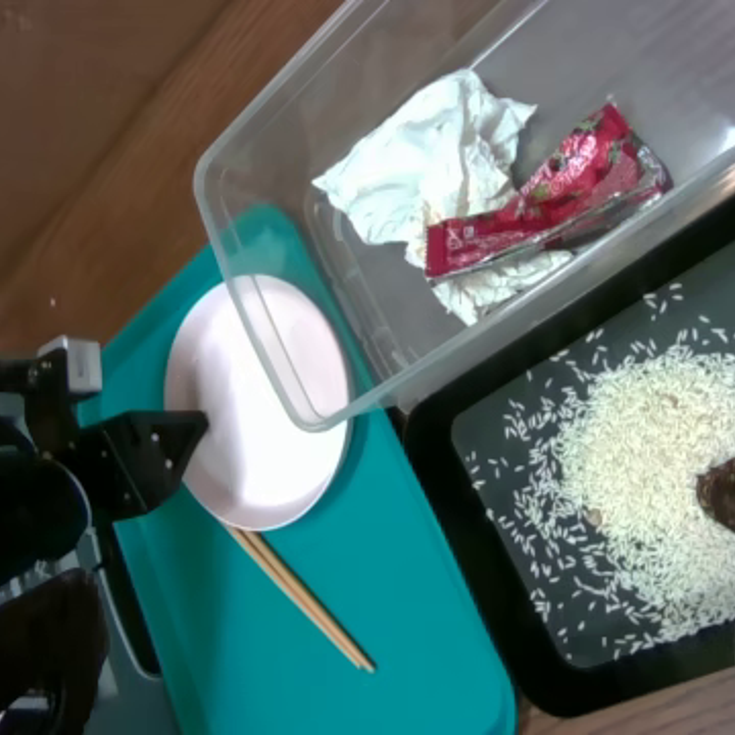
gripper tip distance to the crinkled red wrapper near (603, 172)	0.306 m
